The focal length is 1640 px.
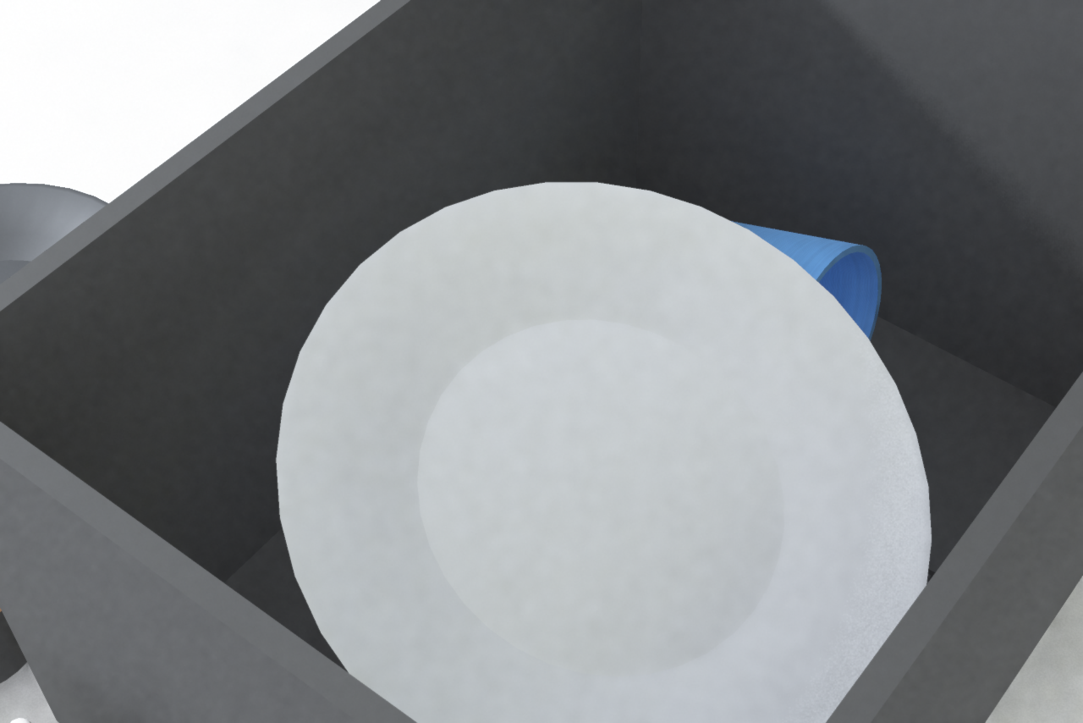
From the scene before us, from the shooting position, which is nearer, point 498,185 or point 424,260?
point 424,260

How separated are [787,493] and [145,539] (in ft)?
0.883

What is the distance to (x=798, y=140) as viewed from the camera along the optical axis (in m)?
0.760

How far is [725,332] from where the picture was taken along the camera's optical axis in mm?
653

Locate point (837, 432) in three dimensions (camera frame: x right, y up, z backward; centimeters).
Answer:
(11.5, -2.8, -64.1)

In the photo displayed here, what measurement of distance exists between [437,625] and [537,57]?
0.871 ft

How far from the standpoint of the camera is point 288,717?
18.08 inches

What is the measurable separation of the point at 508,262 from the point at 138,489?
0.545 ft

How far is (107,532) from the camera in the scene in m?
0.462

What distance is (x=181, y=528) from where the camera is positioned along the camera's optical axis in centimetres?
66.1

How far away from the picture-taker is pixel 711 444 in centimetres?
63.6

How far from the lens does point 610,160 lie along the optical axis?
819 mm

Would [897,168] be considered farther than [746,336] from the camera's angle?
Yes

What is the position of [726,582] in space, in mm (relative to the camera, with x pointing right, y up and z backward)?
(69, -82, -613)

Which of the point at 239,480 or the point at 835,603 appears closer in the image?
the point at 835,603

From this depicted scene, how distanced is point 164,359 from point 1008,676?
351 mm

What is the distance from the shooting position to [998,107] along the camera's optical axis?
674 mm

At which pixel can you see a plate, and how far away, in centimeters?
(598,470), 62.1 centimeters
